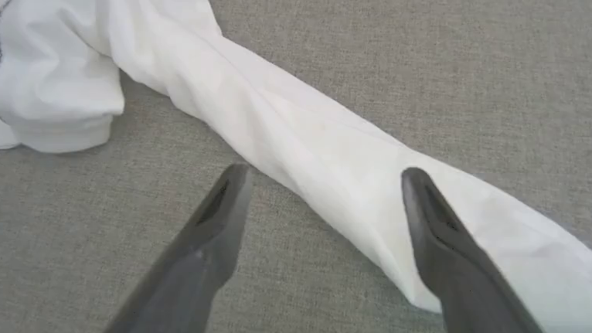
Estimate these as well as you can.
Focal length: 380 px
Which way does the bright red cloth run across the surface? The cloth is white, not red.
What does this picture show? A white piece of fabric lies diagonally across a grey woven surface, with two dark gripper fingers reaching in from the bottom.
Checking: how far is point (147, 256) from my camera right now? Measure in centimetres. Answer in a sentence. The camera is separated from point (147, 256) by 16.1 centimeters.
Looking at this photo, what's the depth of point (504, 96)? Measure in centimetres. Answer in a sentence. The distance between the camera and point (504, 96) comes out to 17.1 centimeters.
camera to the point at (297, 134) distance pls
Measure in centimetres. Answer in a sentence. The camera sees the point at (297, 134) at a depth of 16.2 centimeters.
Which is farther out, point (527, 8) or point (183, 244)? Answer in a sentence. When point (527, 8) and point (183, 244) are compared by camera distance, the farther is point (527, 8).
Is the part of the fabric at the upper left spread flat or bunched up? Bunched up
